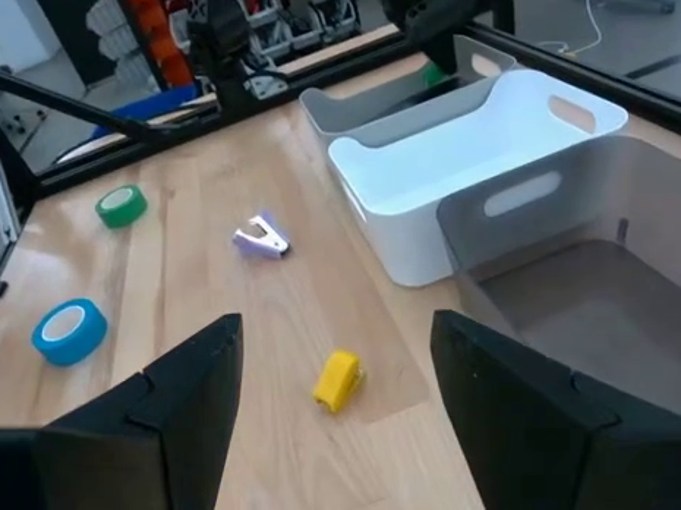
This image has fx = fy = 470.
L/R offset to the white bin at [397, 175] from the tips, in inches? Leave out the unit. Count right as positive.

3.6

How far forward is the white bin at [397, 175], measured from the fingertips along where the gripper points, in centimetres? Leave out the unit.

34.8

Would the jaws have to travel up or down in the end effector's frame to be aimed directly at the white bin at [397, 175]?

down

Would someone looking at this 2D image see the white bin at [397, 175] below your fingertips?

no

